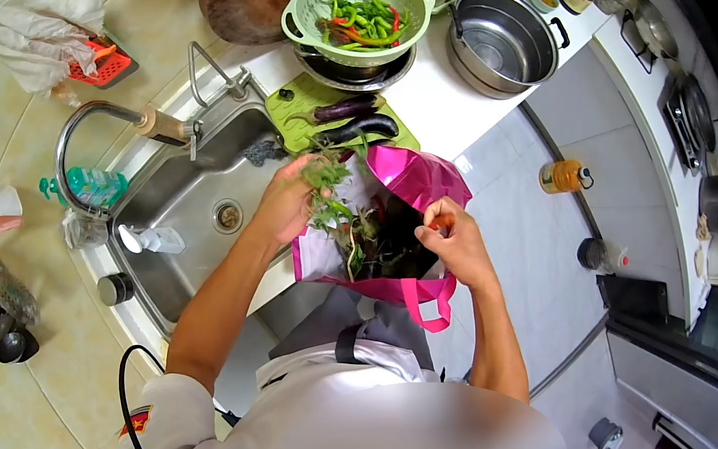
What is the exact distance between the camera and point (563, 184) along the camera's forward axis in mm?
1266

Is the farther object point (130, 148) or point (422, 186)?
point (130, 148)

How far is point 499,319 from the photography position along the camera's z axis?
365 mm

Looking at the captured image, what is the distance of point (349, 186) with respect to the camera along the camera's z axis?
580 mm

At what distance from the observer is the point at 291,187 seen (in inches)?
15.55

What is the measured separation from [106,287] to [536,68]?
125.4 centimetres

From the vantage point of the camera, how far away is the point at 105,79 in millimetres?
354

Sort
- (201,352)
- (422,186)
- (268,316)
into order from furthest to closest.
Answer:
1. (268,316)
2. (422,186)
3. (201,352)

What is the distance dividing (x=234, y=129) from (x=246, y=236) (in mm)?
511

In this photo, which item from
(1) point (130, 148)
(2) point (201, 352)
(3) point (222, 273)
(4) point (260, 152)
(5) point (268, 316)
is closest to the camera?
(2) point (201, 352)

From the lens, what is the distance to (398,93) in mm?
657

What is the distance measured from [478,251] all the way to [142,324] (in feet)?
2.749

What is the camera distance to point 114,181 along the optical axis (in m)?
0.584

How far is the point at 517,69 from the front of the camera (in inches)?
26.46

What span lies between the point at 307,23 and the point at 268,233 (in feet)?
1.387

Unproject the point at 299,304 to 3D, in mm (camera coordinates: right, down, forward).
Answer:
(-298, 406, 1482)

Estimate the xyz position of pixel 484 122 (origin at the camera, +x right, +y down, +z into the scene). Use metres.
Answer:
(0.306, -0.238, 0.654)

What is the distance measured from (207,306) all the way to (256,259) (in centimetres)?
9.6

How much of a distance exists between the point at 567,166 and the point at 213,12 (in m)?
1.518

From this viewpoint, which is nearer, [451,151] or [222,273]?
[222,273]

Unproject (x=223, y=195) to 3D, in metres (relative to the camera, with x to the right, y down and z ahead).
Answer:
(-0.425, -0.091, 0.885)

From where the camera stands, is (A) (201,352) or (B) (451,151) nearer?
(A) (201,352)

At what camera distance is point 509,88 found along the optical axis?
62.9cm
